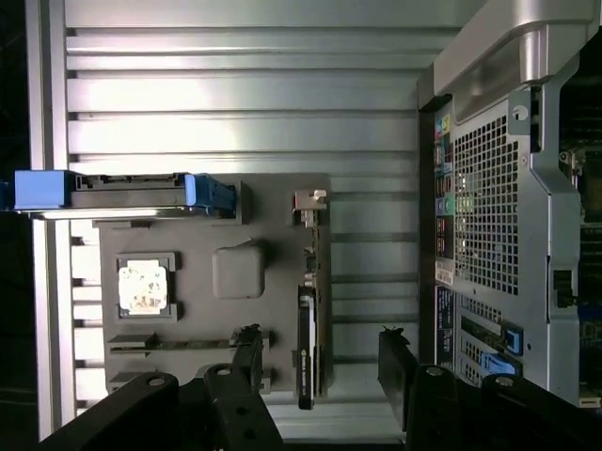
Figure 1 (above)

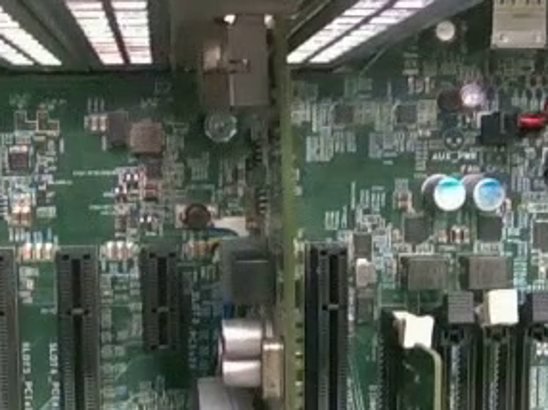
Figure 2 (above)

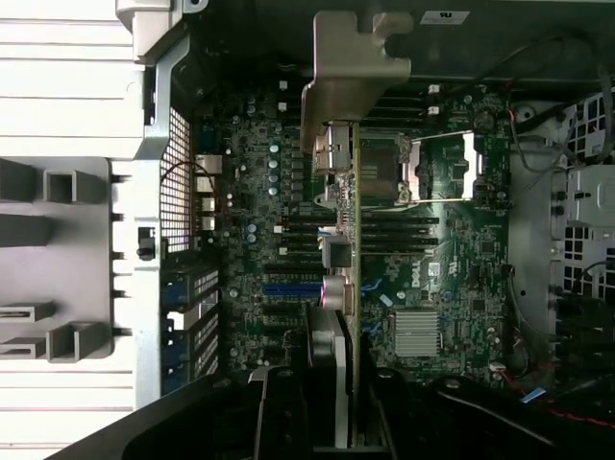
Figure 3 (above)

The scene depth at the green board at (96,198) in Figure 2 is 184 millimetres.
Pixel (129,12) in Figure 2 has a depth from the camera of 112 millimetres.
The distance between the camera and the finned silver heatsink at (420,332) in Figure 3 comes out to 370 millimetres.
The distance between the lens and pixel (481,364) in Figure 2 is 196 millimetres.
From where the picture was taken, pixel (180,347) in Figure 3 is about 262 millimetres away.
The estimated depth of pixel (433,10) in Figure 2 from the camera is 119 millimetres.
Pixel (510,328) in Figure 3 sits 377 millimetres from the camera.
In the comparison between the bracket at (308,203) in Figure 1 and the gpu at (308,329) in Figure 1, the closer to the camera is the bracket.
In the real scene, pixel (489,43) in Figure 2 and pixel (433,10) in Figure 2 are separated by 70 millimetres, point to point.
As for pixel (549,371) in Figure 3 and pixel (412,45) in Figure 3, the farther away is pixel (549,371) in Figure 3.
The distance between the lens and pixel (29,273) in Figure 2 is 182 millimetres.
